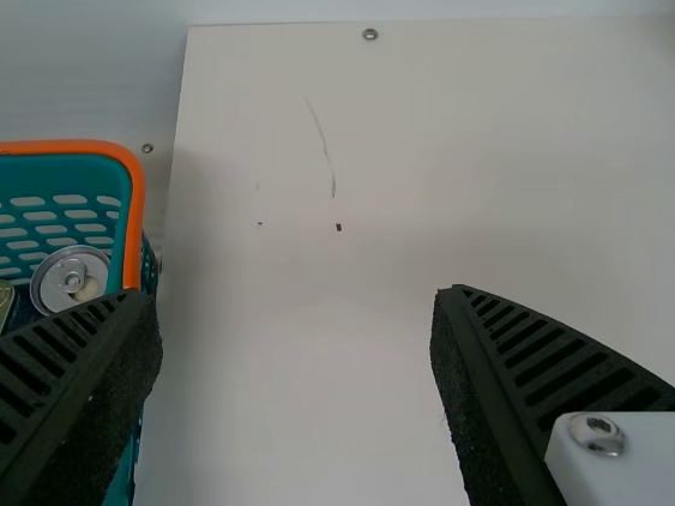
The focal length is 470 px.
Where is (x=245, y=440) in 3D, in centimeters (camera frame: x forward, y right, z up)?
(27.9, -5.6, -11.3)

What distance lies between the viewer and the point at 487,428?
79 millimetres

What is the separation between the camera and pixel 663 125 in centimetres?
39.9

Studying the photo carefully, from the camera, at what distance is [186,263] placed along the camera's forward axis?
0.33 metres

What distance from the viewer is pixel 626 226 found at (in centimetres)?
35.4

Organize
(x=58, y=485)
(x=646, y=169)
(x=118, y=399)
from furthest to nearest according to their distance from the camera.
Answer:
(x=646, y=169), (x=118, y=399), (x=58, y=485)

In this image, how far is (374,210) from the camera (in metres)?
0.35

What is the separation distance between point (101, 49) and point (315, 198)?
28.1cm

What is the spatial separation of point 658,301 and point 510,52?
0.823ft

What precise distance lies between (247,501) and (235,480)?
0.54 inches

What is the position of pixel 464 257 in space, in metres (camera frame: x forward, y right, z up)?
(0.338, 0.091, -0.003)

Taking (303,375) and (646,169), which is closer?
(303,375)

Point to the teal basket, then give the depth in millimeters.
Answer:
(132,217), 271 millimeters

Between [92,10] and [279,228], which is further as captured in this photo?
[92,10]

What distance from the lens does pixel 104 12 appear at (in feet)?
1.37

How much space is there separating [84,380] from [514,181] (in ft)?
1.15

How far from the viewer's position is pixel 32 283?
304 mm

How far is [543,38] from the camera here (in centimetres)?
44.1
